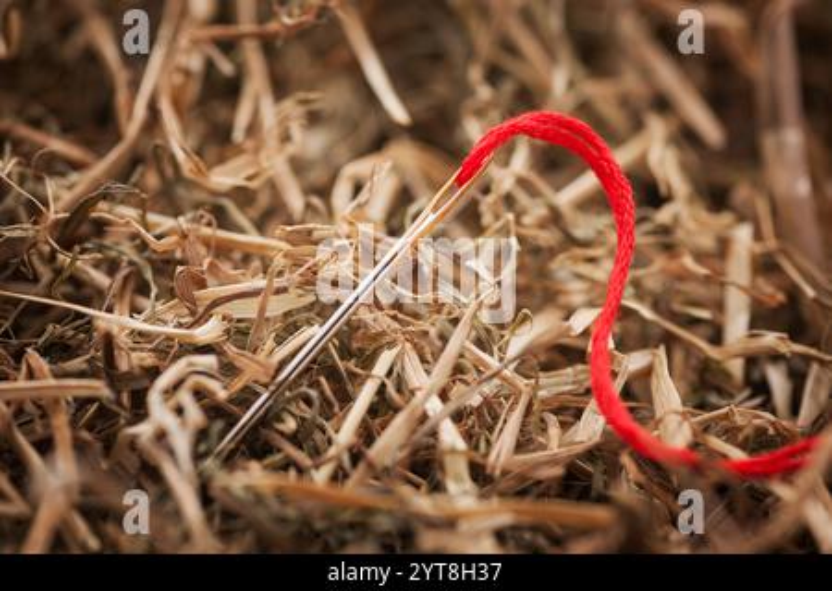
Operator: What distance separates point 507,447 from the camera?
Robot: Around 141mm.
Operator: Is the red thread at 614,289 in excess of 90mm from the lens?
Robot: Yes
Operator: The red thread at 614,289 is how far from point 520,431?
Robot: They're about 19mm apart.
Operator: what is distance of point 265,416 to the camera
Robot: Depth: 140mm.
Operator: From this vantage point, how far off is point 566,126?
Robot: About 148mm.
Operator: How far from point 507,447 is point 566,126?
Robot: Around 37mm, point to point.
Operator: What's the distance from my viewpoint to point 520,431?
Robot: Point 520,431 sits about 147mm away.
